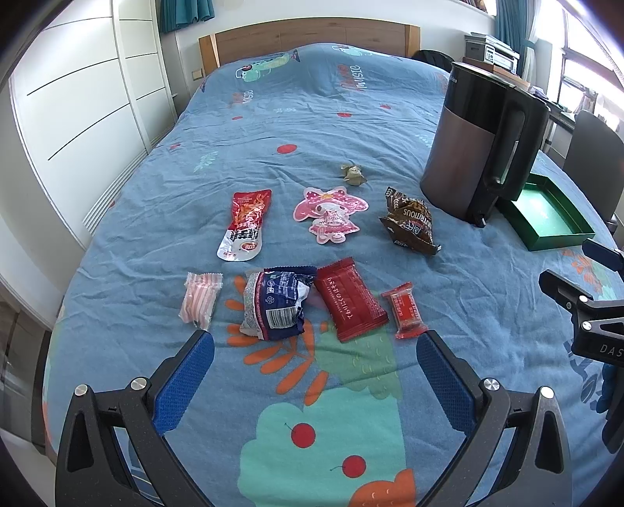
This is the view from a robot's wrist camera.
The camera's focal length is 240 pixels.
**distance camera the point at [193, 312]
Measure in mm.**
237 mm

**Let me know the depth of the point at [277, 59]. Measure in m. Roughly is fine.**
0.93 m

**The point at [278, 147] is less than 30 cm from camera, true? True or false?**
false

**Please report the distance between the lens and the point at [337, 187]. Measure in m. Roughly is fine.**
0.37 m

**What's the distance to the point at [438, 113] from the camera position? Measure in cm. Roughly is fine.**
72 cm

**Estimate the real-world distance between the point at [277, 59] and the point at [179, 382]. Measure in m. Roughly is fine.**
1.43 m

